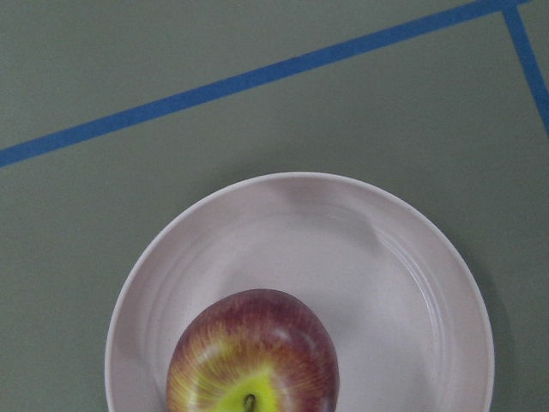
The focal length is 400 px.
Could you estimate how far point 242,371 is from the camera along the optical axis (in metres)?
0.15

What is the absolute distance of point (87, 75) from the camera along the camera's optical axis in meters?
0.24

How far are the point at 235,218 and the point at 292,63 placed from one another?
0.326ft

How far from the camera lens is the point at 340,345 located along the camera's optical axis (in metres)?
0.22

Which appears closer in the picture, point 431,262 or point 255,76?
point 431,262

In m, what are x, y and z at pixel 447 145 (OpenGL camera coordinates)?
(0.103, 0.037, -0.237)

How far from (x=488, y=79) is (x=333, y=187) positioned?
0.12 meters

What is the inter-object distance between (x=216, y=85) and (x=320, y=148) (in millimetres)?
72

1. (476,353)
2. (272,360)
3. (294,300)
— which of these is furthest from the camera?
(476,353)

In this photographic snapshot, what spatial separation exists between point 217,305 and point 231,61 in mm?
145

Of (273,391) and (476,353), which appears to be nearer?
(273,391)

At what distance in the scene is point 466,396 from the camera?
0.698 ft

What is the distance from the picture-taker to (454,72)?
239 millimetres

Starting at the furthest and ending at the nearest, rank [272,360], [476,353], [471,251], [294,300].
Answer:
[471,251] → [476,353] → [294,300] → [272,360]

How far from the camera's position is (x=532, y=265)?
0.765 ft

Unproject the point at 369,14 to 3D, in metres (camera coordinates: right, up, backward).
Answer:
(0.057, 0.117, -0.240)

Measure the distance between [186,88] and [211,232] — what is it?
88 mm

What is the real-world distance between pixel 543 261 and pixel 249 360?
0.19 metres

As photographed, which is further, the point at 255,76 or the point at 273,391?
the point at 255,76

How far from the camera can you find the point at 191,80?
237 millimetres

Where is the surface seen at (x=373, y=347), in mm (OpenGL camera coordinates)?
(56, -79, -224)

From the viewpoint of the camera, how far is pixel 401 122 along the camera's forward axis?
23.7 cm

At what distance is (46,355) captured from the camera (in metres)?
0.23
